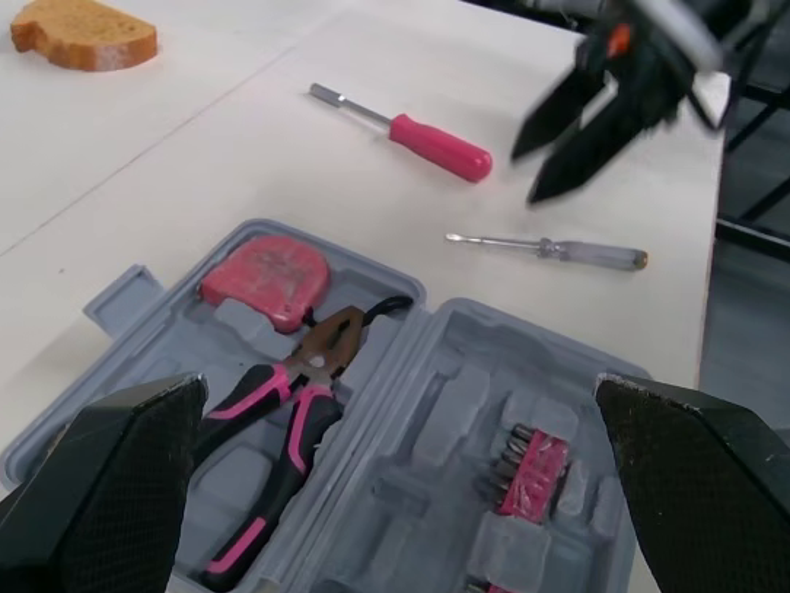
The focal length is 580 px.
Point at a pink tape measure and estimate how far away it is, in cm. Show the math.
Location: (270, 270)
Endpoints: (225, 259), (321, 300)
Apparent size = √((321 - 225)² + (300 - 259)²) = 104 px
Actual size ≈ 5.9 cm
Distance = focal length · actual size / apparent size = 580 · 5.9 / 104 = 32.9 cm
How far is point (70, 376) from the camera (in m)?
0.28
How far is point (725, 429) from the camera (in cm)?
7.2
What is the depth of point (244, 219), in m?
0.37
